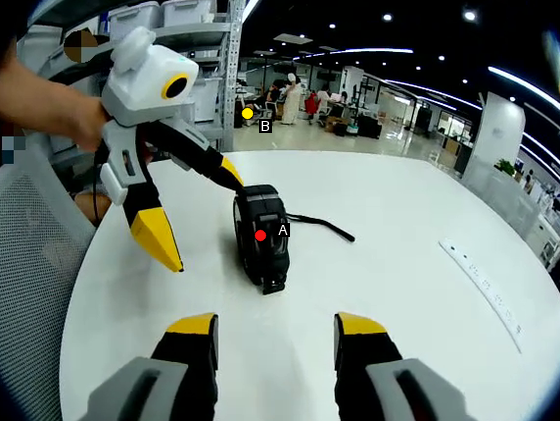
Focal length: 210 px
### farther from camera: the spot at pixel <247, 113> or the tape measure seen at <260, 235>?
the spot at pixel <247, 113>

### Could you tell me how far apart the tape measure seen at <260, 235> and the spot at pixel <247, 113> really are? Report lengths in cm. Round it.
450 centimetres

